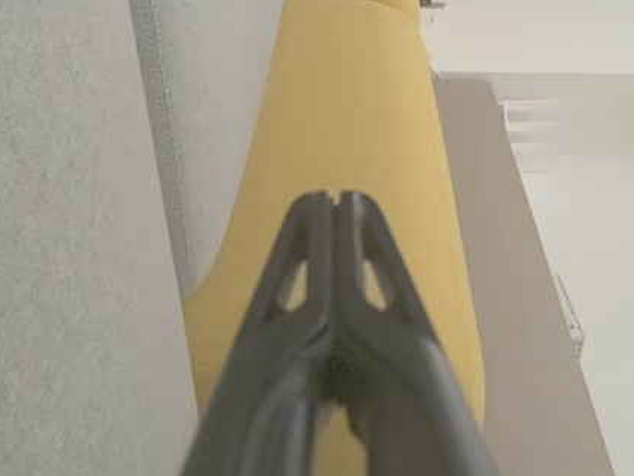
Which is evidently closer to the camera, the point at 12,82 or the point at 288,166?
the point at 12,82

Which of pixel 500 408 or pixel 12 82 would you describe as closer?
pixel 12 82

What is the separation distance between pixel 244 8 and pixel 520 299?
803 mm

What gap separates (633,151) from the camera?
218.9 centimetres

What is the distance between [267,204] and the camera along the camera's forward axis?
3.435ft

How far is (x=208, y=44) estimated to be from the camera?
711mm

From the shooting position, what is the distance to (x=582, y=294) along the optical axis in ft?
5.789

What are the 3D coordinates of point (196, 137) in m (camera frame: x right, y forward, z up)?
(-0.119, 0.726, 0.100)

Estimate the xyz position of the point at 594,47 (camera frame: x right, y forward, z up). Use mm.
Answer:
(850, 2185, 584)

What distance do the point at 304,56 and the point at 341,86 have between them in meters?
0.145

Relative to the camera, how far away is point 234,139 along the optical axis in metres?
0.869

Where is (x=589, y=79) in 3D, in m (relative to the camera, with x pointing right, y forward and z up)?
(0.780, 2.050, 0.455)

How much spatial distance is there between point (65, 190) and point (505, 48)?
6.744 ft

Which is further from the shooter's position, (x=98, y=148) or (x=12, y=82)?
(x=98, y=148)

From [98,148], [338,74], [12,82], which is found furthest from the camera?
[338,74]

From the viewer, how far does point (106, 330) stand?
1.209 feet

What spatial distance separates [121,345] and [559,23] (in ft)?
7.431

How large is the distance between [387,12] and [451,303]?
912mm

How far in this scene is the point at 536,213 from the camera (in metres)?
2.003

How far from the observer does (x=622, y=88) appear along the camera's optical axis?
2.063m

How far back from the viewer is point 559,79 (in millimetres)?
2052

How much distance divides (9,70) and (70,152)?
6.0 centimetres

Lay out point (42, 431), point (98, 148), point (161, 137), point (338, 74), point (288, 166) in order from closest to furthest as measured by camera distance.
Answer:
1. point (42, 431)
2. point (98, 148)
3. point (161, 137)
4. point (288, 166)
5. point (338, 74)
